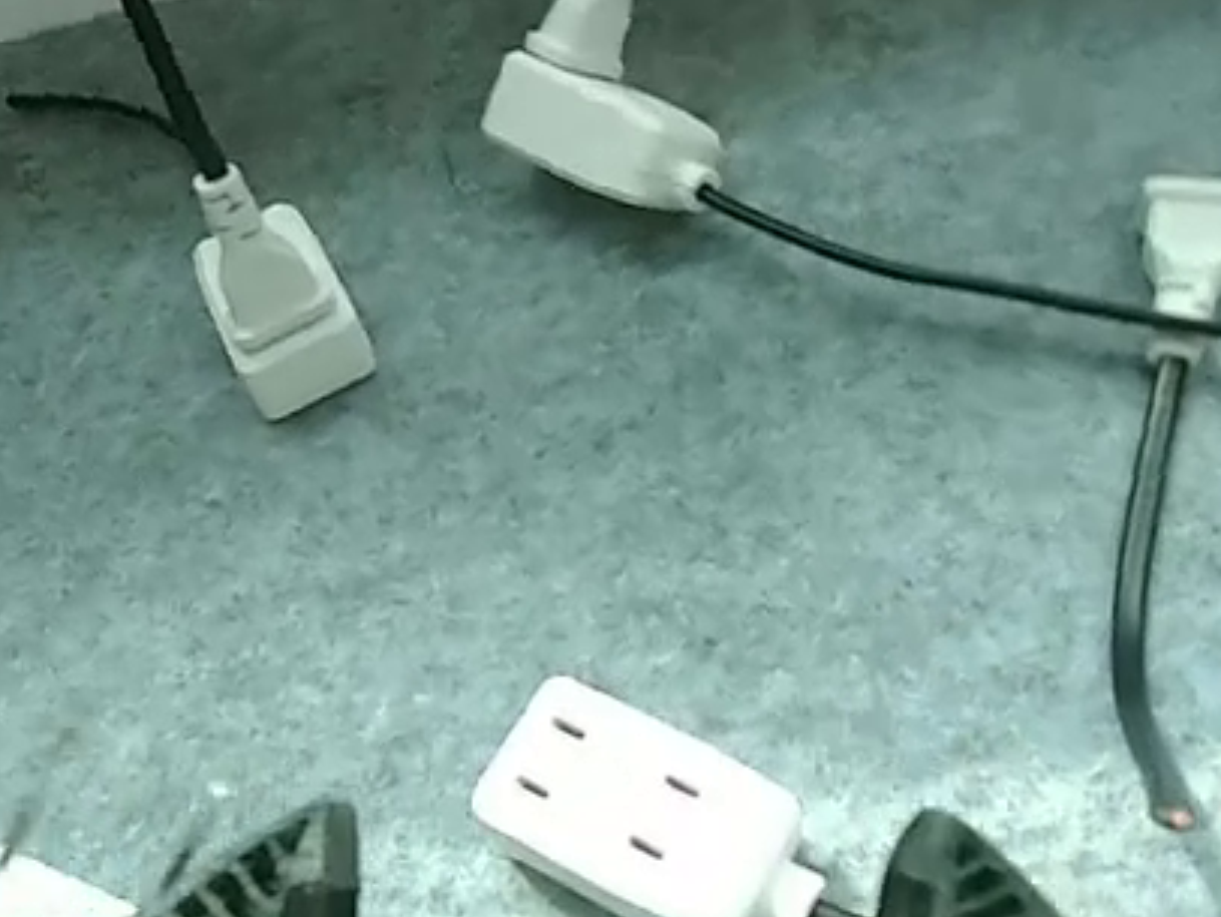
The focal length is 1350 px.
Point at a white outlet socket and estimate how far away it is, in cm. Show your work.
Location: (636, 816)
Edges: (503, 740), (809, 914)
Size in the image = sqrt((809 - 503)^2 + (914 - 740)^2) = 352 px
True size ≈ 5.6 cm
Distance = focal length * true size / size in the image = 1350 * 5.6 / 352 = 21.5 cm
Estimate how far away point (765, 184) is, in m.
0.306
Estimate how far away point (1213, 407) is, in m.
0.246
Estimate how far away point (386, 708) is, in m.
0.264
